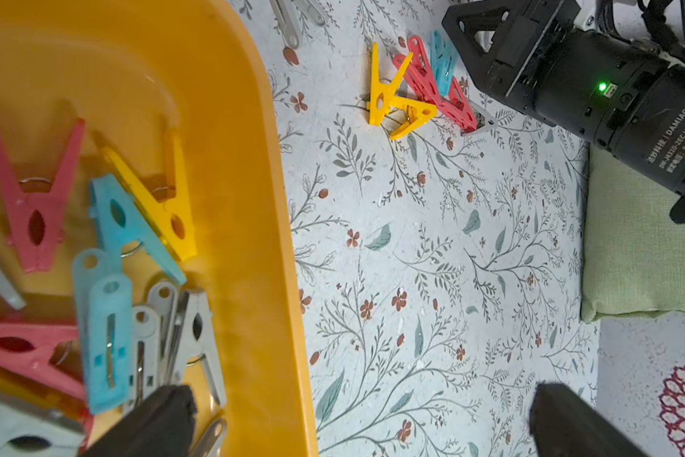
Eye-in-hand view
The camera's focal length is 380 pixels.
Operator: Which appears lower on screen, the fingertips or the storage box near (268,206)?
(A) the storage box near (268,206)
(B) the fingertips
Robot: (B)
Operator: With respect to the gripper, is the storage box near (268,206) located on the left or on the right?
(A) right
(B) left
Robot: (B)
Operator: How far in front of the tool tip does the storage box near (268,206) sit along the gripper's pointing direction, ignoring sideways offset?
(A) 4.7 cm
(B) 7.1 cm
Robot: (B)
